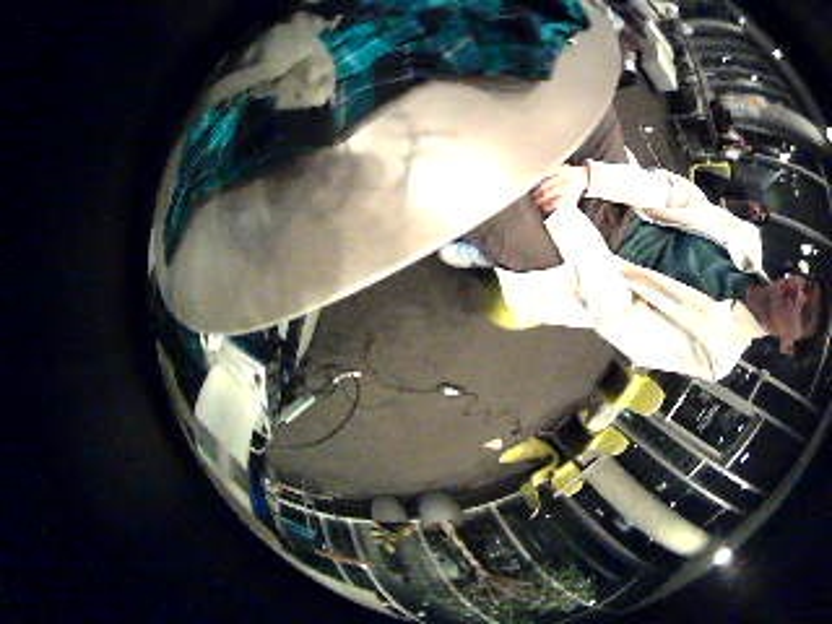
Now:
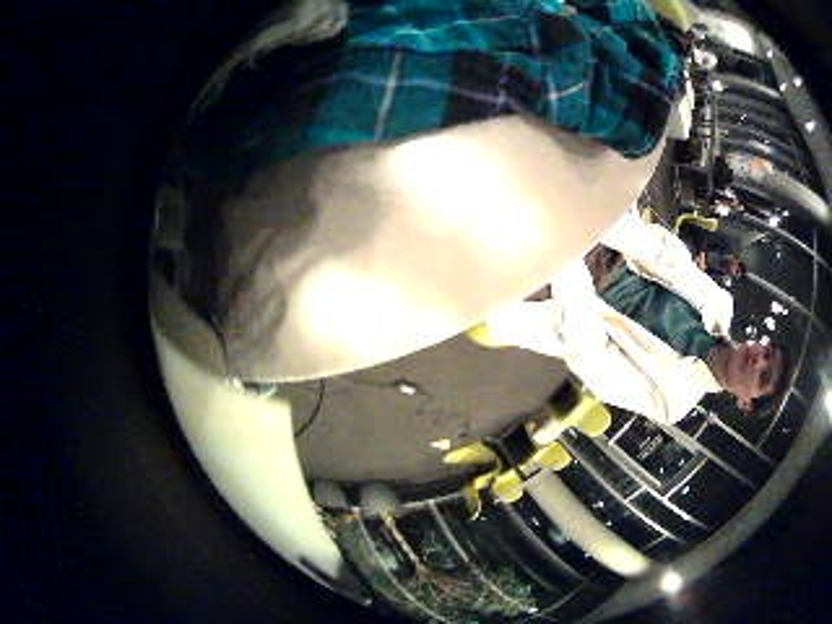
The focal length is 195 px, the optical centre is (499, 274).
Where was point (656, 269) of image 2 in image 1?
[669, 213]
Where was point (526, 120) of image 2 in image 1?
[440, 81]
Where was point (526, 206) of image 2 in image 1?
[463, 140]
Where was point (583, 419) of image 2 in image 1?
[636, 399]
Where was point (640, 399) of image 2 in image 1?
[682, 357]
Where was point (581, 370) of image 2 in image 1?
[607, 332]
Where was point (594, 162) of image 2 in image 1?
[524, 93]
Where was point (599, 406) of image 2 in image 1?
[649, 382]
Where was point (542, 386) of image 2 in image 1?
[588, 370]
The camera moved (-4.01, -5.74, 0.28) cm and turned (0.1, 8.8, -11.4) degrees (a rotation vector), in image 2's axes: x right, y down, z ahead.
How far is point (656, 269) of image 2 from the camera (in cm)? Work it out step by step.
Same point in image 1: (669, 213)
Lens distortion: too large to triangulate
Estimated depth ≈ 46.1 cm
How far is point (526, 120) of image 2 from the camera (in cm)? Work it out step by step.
Same point in image 1: (440, 81)
Lens distortion: too large to triangulate
Estimated depth ≈ 8.6 cm
